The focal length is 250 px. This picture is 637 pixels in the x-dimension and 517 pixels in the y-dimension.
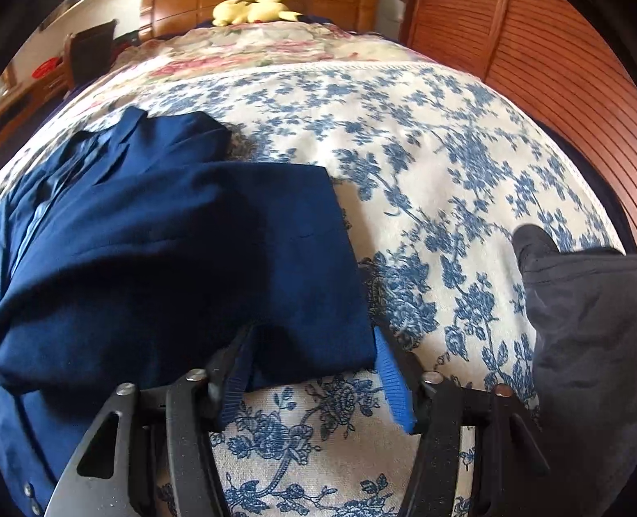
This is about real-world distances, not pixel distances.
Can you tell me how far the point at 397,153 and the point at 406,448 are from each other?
218mm

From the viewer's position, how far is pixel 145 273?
0.097 metres

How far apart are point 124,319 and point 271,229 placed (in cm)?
9.0

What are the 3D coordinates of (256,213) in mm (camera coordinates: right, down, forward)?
(-35, -25, 138)

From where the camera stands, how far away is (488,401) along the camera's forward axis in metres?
0.060

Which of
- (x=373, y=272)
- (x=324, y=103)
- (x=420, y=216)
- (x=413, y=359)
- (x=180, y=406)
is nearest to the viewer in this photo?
(x=180, y=406)

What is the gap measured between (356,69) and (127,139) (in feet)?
1.269

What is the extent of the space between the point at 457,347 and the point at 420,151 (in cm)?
18.0

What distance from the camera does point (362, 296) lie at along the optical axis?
124mm

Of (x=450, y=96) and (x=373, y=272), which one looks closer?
(x=373, y=272)

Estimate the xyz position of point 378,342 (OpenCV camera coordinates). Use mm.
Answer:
(27, 38, 107)

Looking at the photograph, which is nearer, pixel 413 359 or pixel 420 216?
pixel 413 359

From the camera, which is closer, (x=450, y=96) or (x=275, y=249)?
(x=275, y=249)

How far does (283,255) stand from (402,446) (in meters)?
0.114

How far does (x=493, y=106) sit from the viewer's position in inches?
10.14

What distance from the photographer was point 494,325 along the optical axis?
0.399 ft

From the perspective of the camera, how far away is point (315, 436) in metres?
0.093

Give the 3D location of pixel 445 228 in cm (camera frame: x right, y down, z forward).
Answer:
(8.9, -2.1, 16.2)

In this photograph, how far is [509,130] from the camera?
230 mm

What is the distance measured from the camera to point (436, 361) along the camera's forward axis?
11.1cm

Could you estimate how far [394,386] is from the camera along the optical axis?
0.262 ft

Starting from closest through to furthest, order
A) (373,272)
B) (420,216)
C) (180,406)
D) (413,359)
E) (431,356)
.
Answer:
1. (180,406)
2. (413,359)
3. (431,356)
4. (373,272)
5. (420,216)

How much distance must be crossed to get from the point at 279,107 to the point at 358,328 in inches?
10.47
